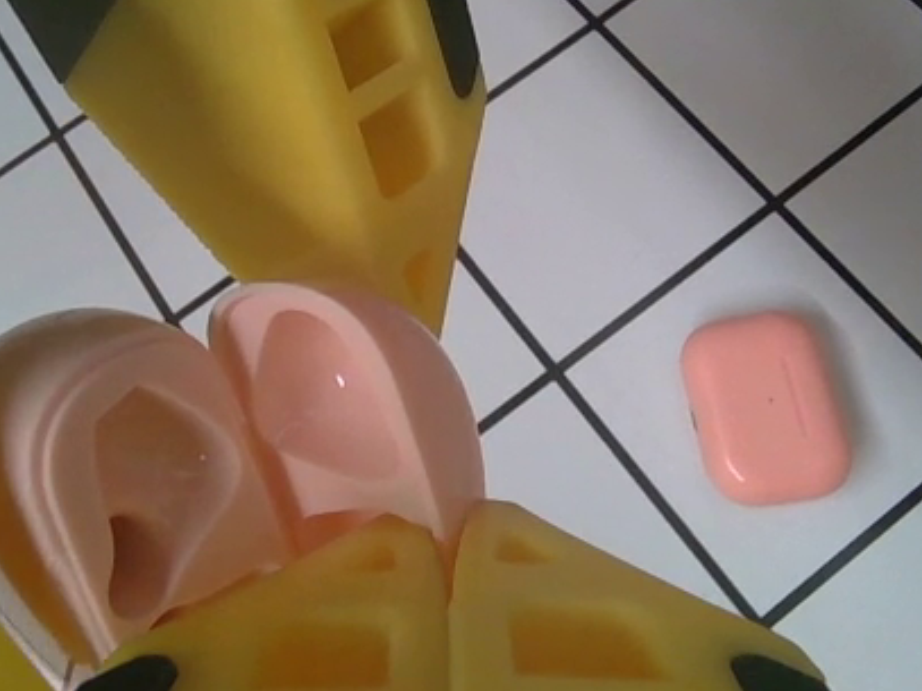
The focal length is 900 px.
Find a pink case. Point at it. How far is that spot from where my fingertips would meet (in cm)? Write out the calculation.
Where the fingertips would meet: at (449, 563), depth ≈ 9.3 cm
Pink case: at (755, 372), depth ≈ 27.9 cm
Ahead = object depth - fingertip depth = 27.9 - 9.3 = 18.6 cm
Right of the fingertips ≈ 10.0 cm
Down from the fingertips ≈ 0.9 cm
Straight-line distance = sqrt(ahead^2 + right^2 + down^2) = sqrt(18.6^2 + 10.0^2 + 0.9^2) = 21.1 cm
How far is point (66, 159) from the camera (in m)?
0.36
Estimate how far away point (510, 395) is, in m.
0.30
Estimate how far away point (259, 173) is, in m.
0.10
